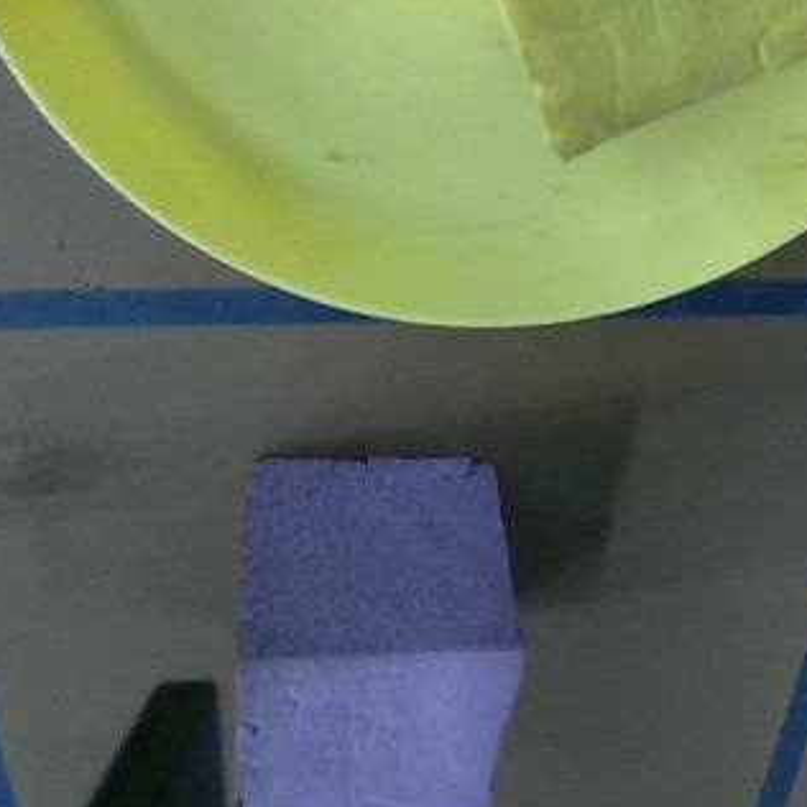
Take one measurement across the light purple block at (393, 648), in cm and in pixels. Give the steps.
Physical size ≈ 5.7 cm
Edges: (238, 648), (522, 648)
Size in the image = 522 - 238 = 284 px
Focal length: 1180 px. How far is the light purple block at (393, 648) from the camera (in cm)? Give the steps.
Depth = focal length · physical size / size in the image = 1180 · 5.7 / 284 = 23.7 cm
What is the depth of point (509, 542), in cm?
30.4
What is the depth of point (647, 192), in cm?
23.9
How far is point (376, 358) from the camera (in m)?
0.267
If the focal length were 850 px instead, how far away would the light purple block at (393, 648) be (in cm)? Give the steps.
Depth = focal length · physical size / size in the image = 850 · 5.7 / 284 = 17.1 cm
